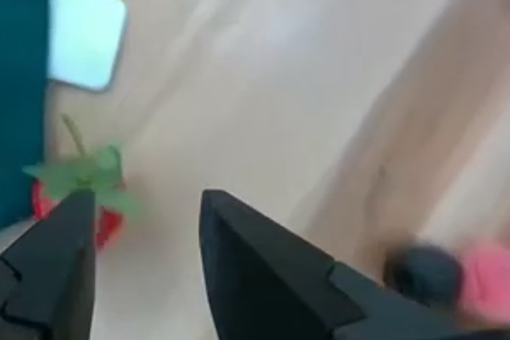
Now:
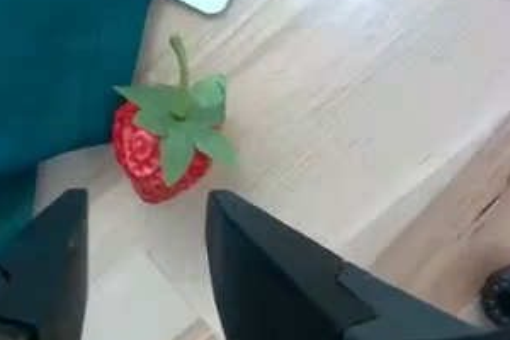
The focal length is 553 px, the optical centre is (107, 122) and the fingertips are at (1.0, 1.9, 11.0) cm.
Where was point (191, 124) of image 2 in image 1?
[96, 186]
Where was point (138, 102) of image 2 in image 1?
[43, 177]
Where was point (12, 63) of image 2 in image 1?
out of view
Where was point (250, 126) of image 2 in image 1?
[153, 175]
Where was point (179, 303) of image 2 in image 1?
out of view
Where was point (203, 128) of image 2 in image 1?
[107, 188]
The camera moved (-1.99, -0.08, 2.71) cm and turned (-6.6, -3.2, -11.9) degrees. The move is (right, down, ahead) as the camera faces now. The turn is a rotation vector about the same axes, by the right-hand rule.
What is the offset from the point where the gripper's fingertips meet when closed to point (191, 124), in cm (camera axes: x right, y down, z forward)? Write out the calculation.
Match in image 1: (96, 186)
Lens distortion: small
Corrected for the turn = (96, 186) rotated by (6.6, 3.2, 11.9) degrees = (120, 122)
Shift in x = 120 - 191 = -71 px
Pixels from centre = 120 - 107 = 13 px
Depth = (focal length * move right - pixels from centre * move ahead) / shift = (553 * (-1.99) - 13 * 2.71) / (-71) = (-1100.47 - 35.23) / (-71) = -1135.7 / (-71) = 16.0 cm
Right of the camera = (x - centre x) * depth / focal length = (191 - 107) * 16.0 / 553 = 2.4 cm
Down from the camera = (y - centre y) * depth / focal length = (124 - 122) * 16.0 / 553 = 0.1 cm
Offset = (right, down, depth) - fingertips = (2.4, 0.1, 16.0) - (1.0, 1.9, 11.0) = (1.4, -1.8, 5.0) cm
Between the fingers? no
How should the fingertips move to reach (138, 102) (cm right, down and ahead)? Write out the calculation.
Match in image 1: (43, 177)
Lens distortion: small
Corrected for the turn = (43, 177) rotated by (6.6, 3.2, 11.9) degrees = (71, 102)
Shift in x = 71 - 138 = -67 px
Pixels from centre = 71 - 107 = -36 px
Depth = (focal length * move right - pixels from centre * move ahead) / shift = (553 * (-1.99) - (-36) * 2.71) / (-67) = (-1100.47 - (-97.56)) / (-67) = -1002.91 / (-67) = 15.0 cm
Right of the camera = (x - centre x) * depth / focal length = (138 - 107) * 15.0 / 553 = 0.8 cm
Down from the camera = (y - centre y) * depth / focal length = (102 - 122) * 15.0 / 553 = -0.5 cm
Offset = (right, down, depth) - fingertips = (0.8, -0.5, 15.0) - (1.0, 1.9, 11.0) = (-0.2, -2.4, 4.0) cm
Between the fingers? no
